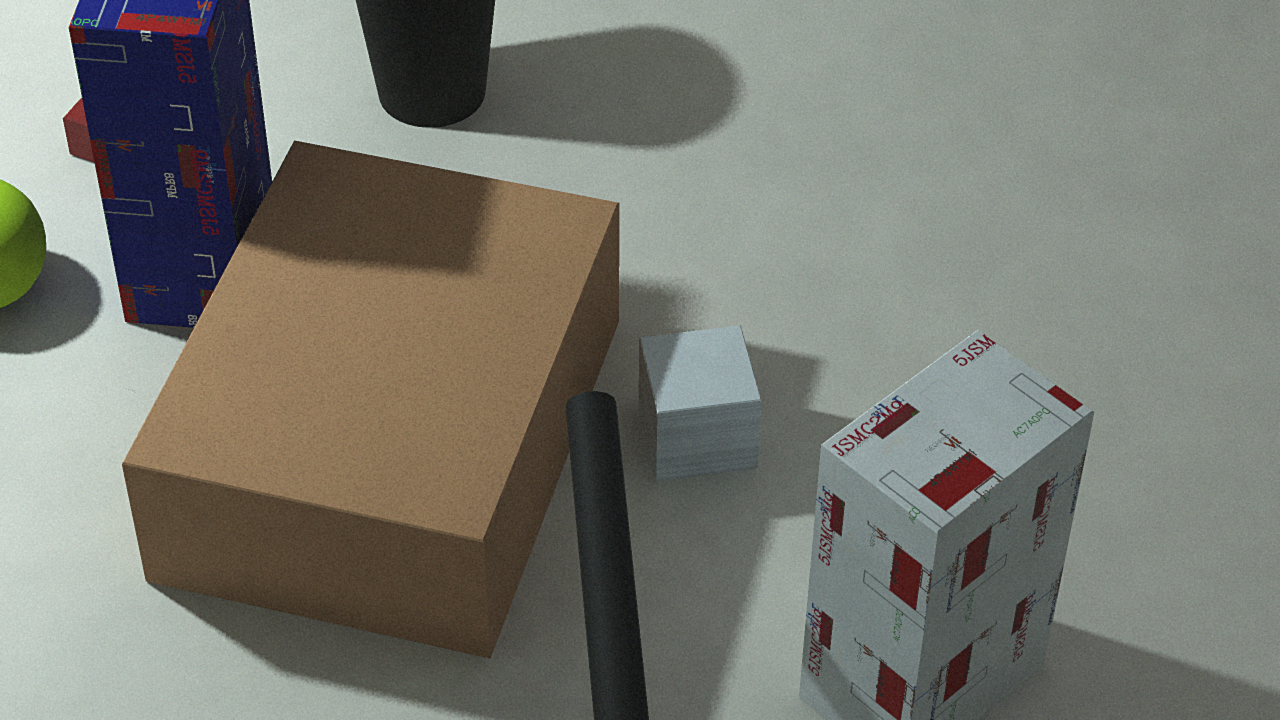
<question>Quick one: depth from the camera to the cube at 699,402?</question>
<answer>1.23 metres.</answer>
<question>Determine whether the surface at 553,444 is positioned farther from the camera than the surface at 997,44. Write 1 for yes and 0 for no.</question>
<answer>0</answer>
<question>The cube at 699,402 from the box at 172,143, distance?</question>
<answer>0.27 metres.</answer>
